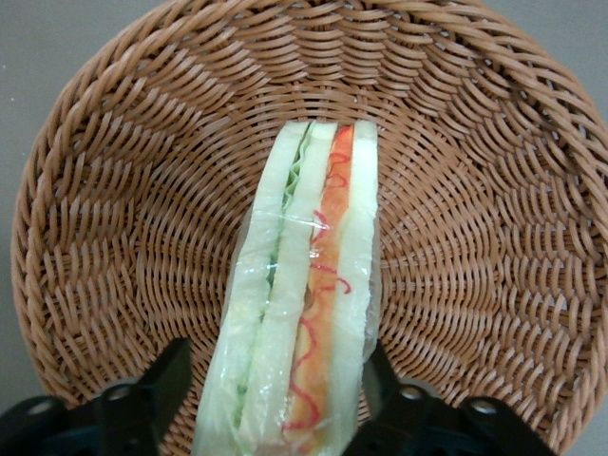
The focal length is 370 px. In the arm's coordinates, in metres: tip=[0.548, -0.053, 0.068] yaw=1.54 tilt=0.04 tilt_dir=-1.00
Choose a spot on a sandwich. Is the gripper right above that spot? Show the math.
Sandwich: pixel (304, 295)
Where the gripper would land: (279, 350)
Offset right in the image ≈ 0.012 m
Offset up in the image ≈ 0.036 m
Image right, in the arm's axes = (cos(yaw), sin(yaw)) = (cos(1.54), sin(1.54)) = (0.031, 1.000)
Image up, in the arm's axes = (-sin(yaw), cos(yaw)) = (-1.000, 0.031)
Move = offset right × image right + offset up × image up = 0.012 × (0.031, 1.000) + 0.036 × (-1.000, 0.031) = (-0.036, 0.013) m
New position = tip + move = (0.548, -0.053) + (-0.036, 0.013) = (0.512, -0.040) m
Distance to move = √((-0.036)² + 0.013²) = 0.038 m
Lined up (within 0.02 m)? 0.038 ≥ 0.02, so no
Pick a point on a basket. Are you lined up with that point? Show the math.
Basket: pixel (114, 237)
Where the gripper would land: (279, 350)
Offset right in the image ≈ -0.098 m
Offset up in the image ≈ 0.041 m
Image right, in the arm's axes = (cos(yaw), sin(yaw)) = (cos(1.54), sin(1.54)) = (0.031, 1.000)
Image up, in the arm's axes = (-sin(yaw), cos(yaw)) = (-1.000, 0.031)
Move = offset right × image right + offset up × image up = -0.098 × (0.031, 1.000) + 0.041 × (-1.000, 0.031) = (-0.044, -0.097) m
New position = tip + move = (0.548, -0.053) + (-0.044, -0.097) = (0.504, -0.150) m
Distance to move = √((-0.044)² + (-0.097)²) = 0.107 m
Lined up (within 0.02 m)? 0.107 ≥ 0.02, so no
